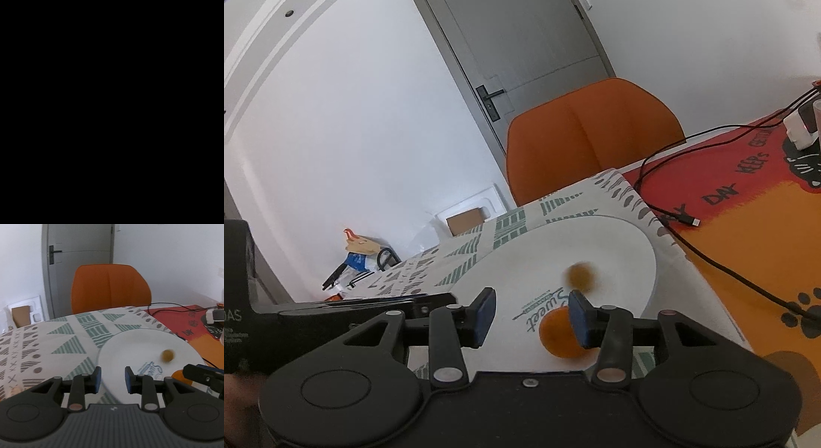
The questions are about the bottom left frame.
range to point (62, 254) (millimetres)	1167
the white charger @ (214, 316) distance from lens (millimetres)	412
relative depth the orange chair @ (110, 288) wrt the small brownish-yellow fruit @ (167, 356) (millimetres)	458
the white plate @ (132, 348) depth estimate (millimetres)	265
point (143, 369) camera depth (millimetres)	232
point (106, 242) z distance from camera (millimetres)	1289
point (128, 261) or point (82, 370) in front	point (82, 370)
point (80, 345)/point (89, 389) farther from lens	point (80, 345)
